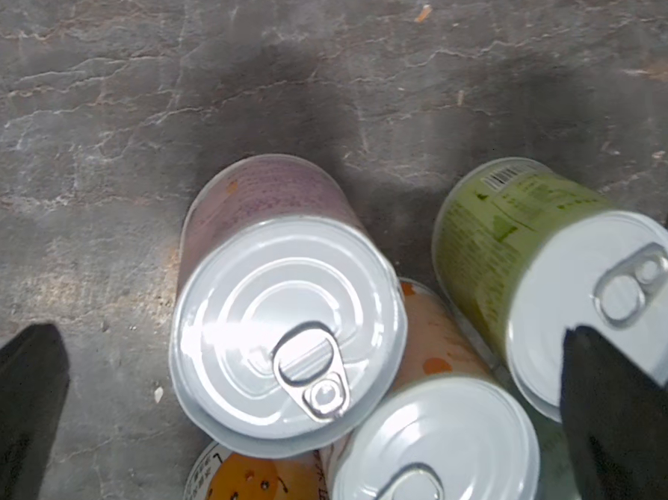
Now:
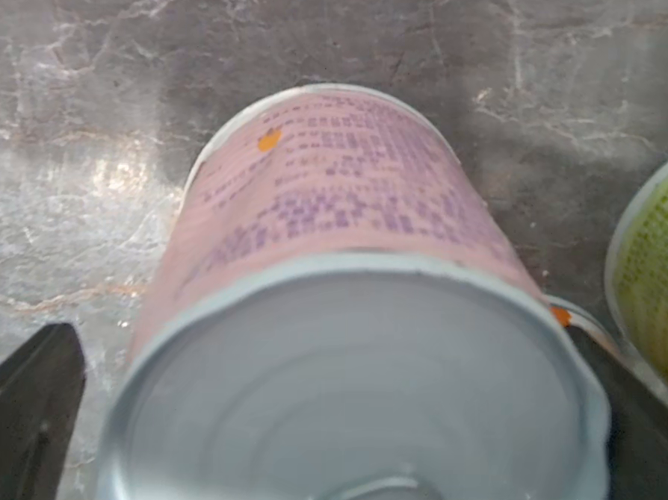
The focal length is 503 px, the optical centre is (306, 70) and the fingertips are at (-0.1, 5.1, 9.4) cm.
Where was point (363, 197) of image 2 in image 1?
[279, 197]
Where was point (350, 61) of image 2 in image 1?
[271, 141]
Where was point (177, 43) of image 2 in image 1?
[172, 138]
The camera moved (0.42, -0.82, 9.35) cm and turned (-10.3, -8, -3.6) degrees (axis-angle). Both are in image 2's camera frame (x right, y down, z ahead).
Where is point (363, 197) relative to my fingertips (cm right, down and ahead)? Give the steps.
In image 1: (279, 197)
Lens distortion: small, but non-square pixels can throw off triangulation
Estimated depth: about 7.5 cm
Right of the camera = (x - centre x) * depth / focal length = (363 - 306) * 7.5 / 503 = 0.8 cm
Down from the camera = (y - centre y) * depth / focal length = (197 - 70) * 7.5 / 503 = 1.9 cm
From the fingertips = (right, down, depth) - fingertips = (0.8, 1.9, 7.5) - (-0.1, 5.1, 9.4) = (0.9, -3.2, -1.9) cm
Would the fingertips close on that exact spot? no
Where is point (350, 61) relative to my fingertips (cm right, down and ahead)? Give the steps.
In image 1: (271, 141)
Lens distortion: small, but non-square pixels can throw off triangulation
Estimated depth: about 11.8 cm
Right of the camera = (x - centre x) * depth / focal length = (350 - 306) * 11.8 / 503 = 1.0 cm
Down from the camera = (y - centre y) * depth / focal length = (61 - 70) * 11.8 / 503 = -0.2 cm
From the fingertips = (right, down, depth) - fingertips = (1.0, -0.2, 11.8) - (-0.1, 5.1, 9.4) = (1.1, -5.3, 2.4) cm
Would the fingertips close on that exact spot? no
